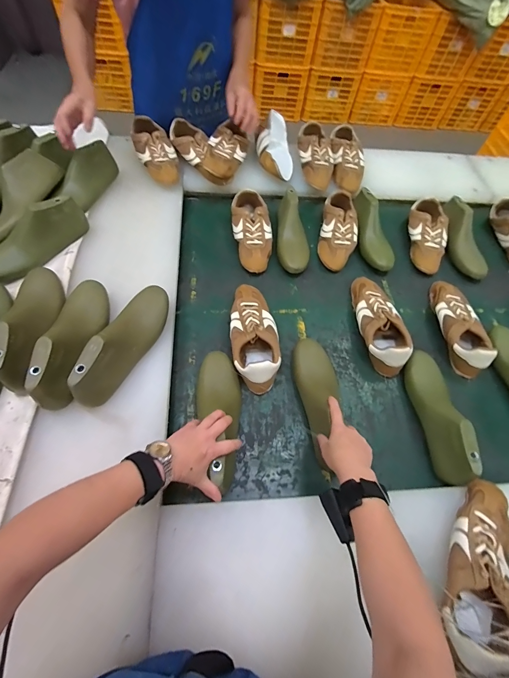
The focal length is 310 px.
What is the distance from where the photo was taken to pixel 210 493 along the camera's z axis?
1.629 ft

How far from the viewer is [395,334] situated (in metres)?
0.736

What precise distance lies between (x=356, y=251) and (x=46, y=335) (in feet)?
2.586

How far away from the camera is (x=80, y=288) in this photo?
671 millimetres

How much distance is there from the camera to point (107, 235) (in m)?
0.804

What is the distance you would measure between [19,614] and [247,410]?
1.405 ft

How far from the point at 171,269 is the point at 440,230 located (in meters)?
0.767

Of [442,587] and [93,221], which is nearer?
[442,587]

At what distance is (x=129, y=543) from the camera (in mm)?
473

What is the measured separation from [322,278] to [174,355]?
45.1cm

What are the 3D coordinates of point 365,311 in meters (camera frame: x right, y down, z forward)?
(0.268, -0.067, 0.755)

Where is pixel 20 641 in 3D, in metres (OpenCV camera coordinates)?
(-0.278, 0.360, 0.372)

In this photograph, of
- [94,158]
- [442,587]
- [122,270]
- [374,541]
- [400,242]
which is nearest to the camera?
[374,541]

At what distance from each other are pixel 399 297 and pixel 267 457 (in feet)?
1.830

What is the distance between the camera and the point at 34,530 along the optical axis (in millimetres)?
304

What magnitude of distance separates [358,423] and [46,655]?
592 millimetres

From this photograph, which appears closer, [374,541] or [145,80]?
[374,541]

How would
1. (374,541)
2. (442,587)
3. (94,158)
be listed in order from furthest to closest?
(94,158)
(442,587)
(374,541)

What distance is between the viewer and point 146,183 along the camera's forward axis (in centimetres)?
90.2

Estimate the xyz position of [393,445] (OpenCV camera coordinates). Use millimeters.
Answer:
(287, 220, 647)

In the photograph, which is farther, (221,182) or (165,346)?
(221,182)

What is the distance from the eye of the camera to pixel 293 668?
1.346ft

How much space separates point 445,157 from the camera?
1113 mm
